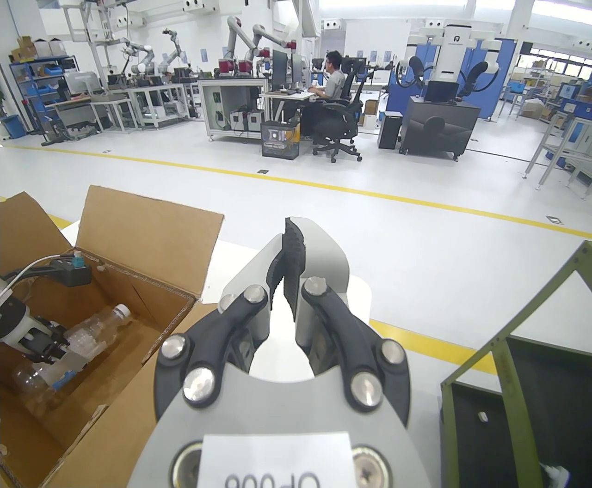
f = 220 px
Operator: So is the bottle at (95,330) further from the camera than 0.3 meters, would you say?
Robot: yes
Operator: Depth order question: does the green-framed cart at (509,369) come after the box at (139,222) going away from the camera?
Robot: yes
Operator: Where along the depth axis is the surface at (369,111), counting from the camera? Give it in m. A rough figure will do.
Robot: 4.0 meters
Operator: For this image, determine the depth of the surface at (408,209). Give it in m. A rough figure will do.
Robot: 1.9 meters
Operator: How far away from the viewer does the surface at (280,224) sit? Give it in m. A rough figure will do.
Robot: 1.8 meters
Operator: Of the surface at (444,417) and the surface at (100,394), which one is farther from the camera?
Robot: the surface at (444,417)
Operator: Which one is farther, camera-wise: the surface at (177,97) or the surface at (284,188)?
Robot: the surface at (177,97)
